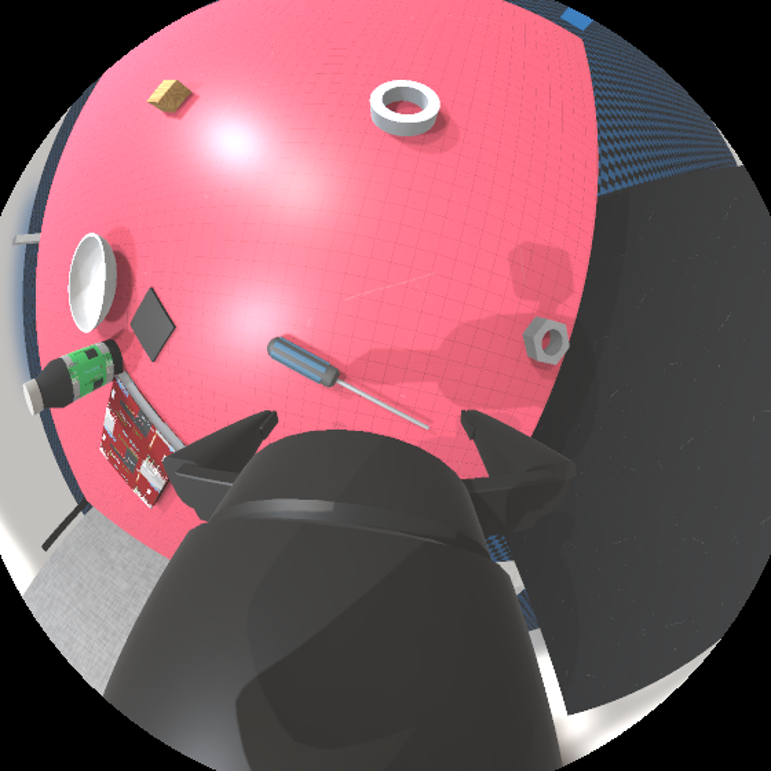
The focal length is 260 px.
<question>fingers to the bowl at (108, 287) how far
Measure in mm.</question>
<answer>About 267 mm from the bowl at (108, 287).</answer>
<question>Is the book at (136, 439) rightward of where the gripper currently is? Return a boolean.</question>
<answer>false</answer>
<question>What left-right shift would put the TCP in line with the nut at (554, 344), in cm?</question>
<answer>Best guess: 14.2 cm right.</answer>
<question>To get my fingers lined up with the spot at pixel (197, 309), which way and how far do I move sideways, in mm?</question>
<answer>145 mm left.</answer>
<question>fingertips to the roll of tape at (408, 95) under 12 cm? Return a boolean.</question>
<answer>false</answer>
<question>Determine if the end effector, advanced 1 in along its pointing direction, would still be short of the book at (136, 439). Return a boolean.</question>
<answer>true</answer>
